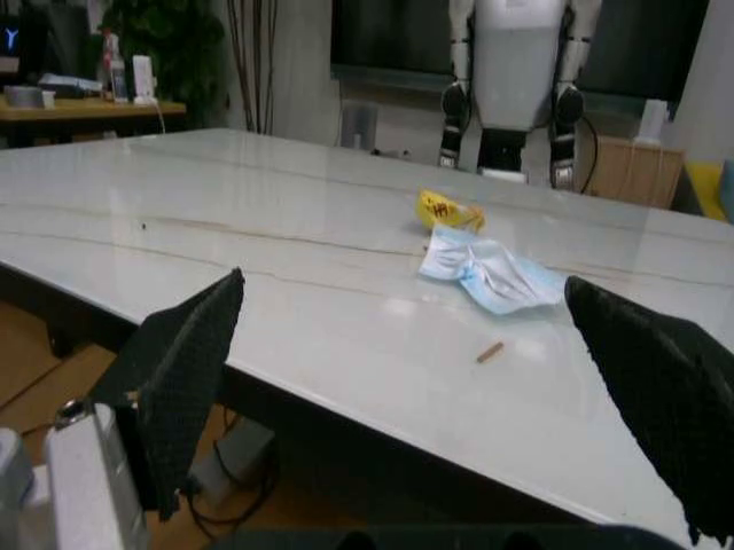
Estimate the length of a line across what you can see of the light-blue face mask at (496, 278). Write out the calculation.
True size: about 13.7 cm
Opposite edges: (430, 245), (549, 304)
Apparent size = sqrt((549 - 430)^2 + (304 - 245)^2) = 133 px
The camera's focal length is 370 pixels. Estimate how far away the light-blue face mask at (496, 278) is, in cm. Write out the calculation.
Distance from the camera = focal length * true size / apparent size = 370 * 13.7 / 133 = 38.1 cm
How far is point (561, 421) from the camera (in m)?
0.230
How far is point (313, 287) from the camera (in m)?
0.344
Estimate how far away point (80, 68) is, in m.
2.563
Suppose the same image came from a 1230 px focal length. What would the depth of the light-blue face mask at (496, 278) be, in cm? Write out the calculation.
Distance from the camera = focal length * true size / apparent size = 1230 * 13.7 / 133 = 126.7 cm
